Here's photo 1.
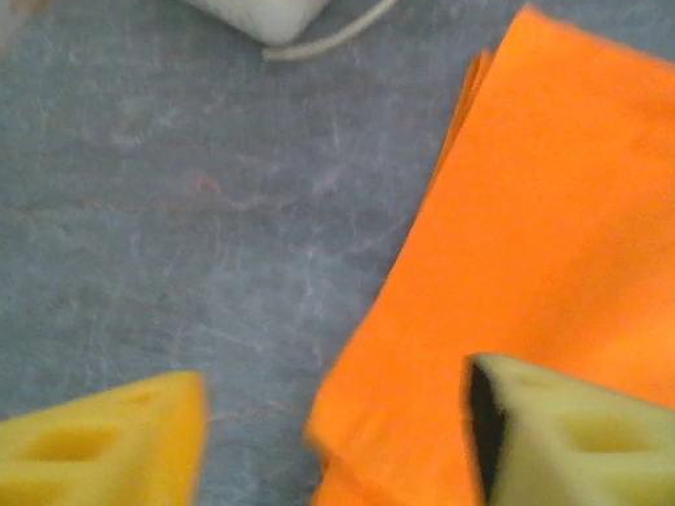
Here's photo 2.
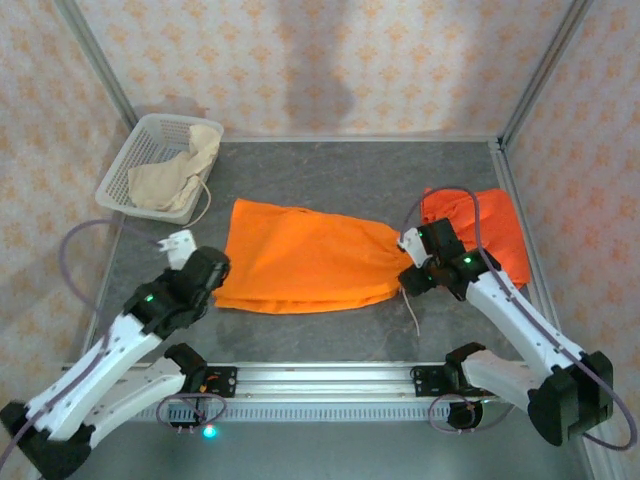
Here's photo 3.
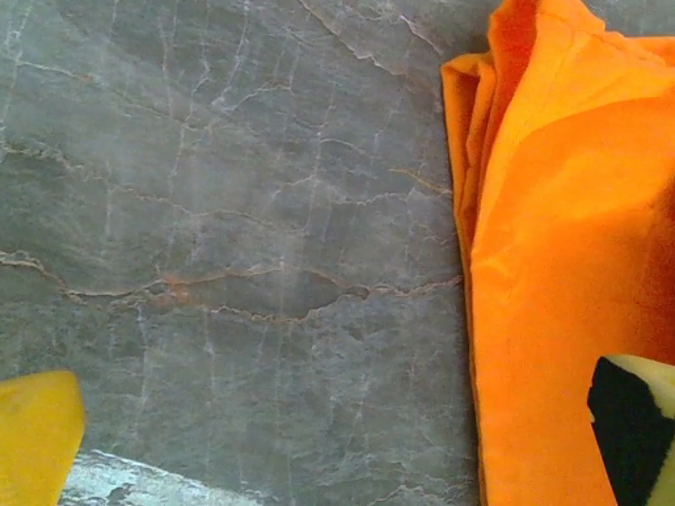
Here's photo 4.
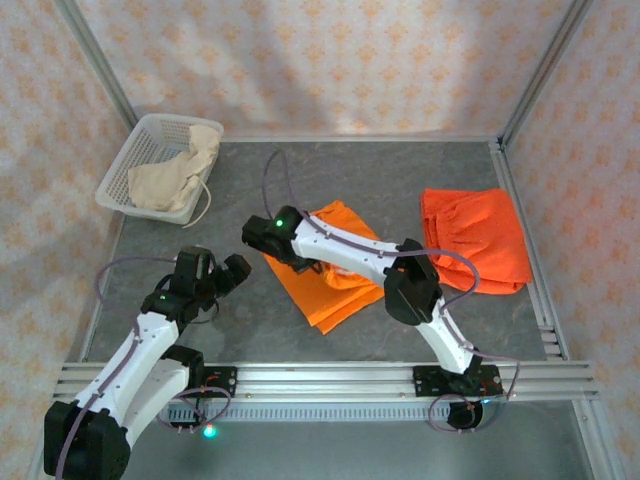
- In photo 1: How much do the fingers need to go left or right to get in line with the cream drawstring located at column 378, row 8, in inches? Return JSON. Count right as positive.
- {"right_in": 1.2}
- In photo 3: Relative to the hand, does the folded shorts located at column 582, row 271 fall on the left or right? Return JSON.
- {"answer": "right"}
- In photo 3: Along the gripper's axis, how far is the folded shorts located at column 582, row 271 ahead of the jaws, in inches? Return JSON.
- {"answer_in": 5.0}
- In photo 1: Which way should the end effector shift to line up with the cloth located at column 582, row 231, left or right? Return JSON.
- {"answer": "right"}
